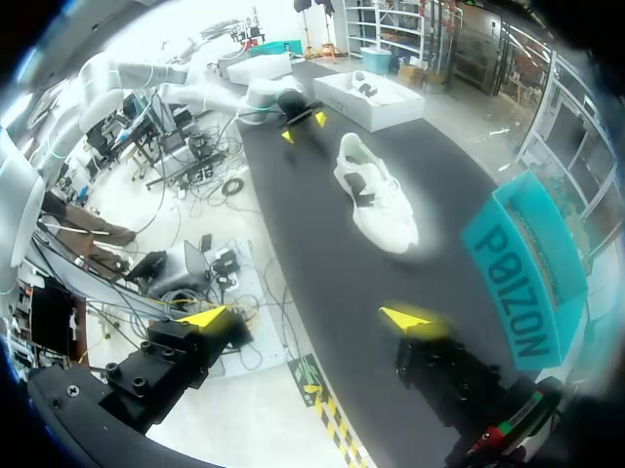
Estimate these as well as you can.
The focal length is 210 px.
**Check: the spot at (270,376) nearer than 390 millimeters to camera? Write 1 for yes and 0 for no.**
0

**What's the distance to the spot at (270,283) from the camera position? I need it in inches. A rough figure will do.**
45 inches

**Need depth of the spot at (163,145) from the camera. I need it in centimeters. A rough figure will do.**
158 centimeters

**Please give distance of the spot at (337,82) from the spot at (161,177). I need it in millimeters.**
2095 millimeters

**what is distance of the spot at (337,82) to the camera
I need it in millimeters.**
740 millimeters

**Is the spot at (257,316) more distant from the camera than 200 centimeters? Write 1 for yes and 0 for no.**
0

